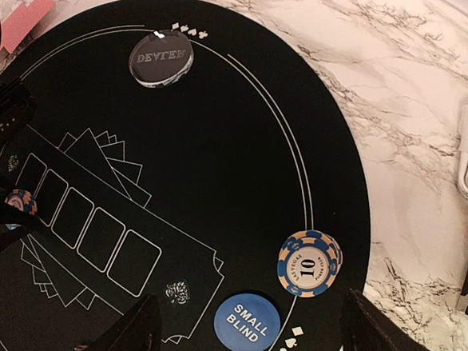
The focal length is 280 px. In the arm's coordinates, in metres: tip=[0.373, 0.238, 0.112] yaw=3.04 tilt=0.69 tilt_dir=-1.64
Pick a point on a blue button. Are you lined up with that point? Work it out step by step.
Blue button: pixel (247, 320)
Going straight down, the gripper lands at: (254, 275)
Gap right in the image ≈ -0.005 m
Gap up in the image ≈ -0.034 m
Image right, in the arm's axes = (cos(yaw), sin(yaw)) = (cos(3.04), sin(3.04)) = (-0.995, 0.101)
Image up, in the arm's axes = (-sin(yaw), cos(yaw)) = (-0.101, -0.995)
Move = gap right · image right + gap up · image up = -0.005 · (-0.995, 0.101) + (-0.034) · (-0.101, -0.995) = (0.008, 0.033) m
Goal = tip + move = (0.373, 0.238) + (0.008, 0.033) = (0.381, 0.271) m
Length of the move = √(0.008² + 0.033²) = 0.034 m
Lined up (within 0.02 m)? 0.034 ≥ 0.02, so no
